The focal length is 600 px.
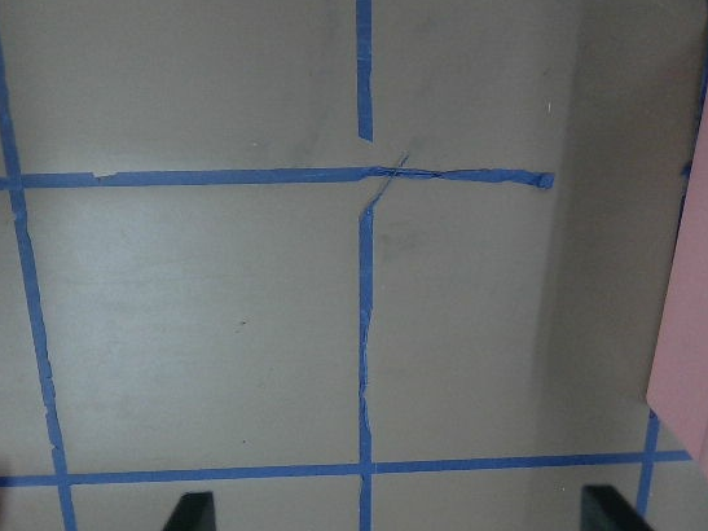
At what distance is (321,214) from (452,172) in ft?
0.316

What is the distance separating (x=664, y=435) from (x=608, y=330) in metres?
0.108

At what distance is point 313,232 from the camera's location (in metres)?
0.430

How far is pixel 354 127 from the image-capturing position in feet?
1.358

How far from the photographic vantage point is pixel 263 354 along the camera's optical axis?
0.450 m

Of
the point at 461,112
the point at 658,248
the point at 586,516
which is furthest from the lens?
the point at 658,248

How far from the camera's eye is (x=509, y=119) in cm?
41.8

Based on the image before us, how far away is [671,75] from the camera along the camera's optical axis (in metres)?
0.417

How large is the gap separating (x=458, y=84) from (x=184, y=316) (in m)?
0.254

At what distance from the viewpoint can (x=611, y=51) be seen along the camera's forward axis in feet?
1.347

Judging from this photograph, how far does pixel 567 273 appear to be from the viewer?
447mm

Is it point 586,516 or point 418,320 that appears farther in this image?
point 418,320

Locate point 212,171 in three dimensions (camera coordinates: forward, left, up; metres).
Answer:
(0.416, 0.097, 0.065)

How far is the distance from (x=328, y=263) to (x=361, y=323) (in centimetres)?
5.2

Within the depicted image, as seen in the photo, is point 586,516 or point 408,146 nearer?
point 586,516

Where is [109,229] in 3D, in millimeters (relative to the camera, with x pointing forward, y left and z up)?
(422, 172, 25)

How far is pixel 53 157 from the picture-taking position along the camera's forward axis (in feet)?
1.341

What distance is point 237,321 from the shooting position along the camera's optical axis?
44.4 centimetres

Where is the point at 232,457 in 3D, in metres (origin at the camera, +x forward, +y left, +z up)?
(0.471, 0.096, -0.152)

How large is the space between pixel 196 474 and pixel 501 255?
0.293 metres

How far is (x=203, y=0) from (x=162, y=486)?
1.184 feet

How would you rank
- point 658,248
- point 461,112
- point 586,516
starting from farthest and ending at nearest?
point 658,248
point 461,112
point 586,516

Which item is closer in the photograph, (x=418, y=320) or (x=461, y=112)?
(x=461, y=112)
